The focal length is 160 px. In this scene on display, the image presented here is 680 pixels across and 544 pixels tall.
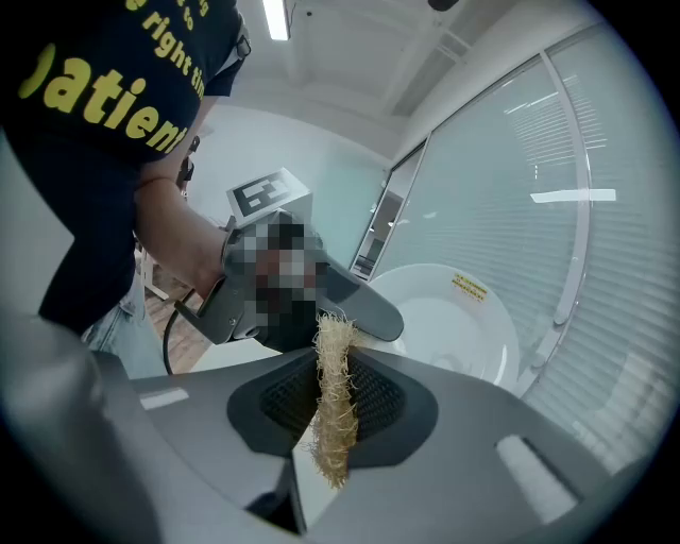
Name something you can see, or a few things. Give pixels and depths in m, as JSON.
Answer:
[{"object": "plate", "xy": [451, 320], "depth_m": 0.128}]

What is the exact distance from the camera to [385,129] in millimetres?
1908

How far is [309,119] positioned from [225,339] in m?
2.708

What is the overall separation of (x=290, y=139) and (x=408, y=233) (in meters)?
2.011

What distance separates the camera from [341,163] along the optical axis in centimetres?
191.8

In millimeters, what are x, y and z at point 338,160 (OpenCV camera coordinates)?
(7, -1426, 1907)

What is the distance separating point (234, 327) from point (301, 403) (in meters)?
0.090

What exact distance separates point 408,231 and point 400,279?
3.163ft

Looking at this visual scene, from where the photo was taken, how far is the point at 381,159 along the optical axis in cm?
196.5

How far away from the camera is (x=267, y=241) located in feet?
0.366

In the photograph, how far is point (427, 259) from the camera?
2.330 ft

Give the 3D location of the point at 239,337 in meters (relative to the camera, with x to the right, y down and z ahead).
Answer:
(-0.086, 0.061, 0.121)

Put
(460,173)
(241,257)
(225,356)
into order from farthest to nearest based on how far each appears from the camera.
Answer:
(460,173) > (225,356) > (241,257)

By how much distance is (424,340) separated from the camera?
12.8 cm

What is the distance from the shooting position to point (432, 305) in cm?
13.4

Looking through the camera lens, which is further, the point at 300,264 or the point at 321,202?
the point at 321,202

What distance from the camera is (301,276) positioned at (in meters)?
0.116
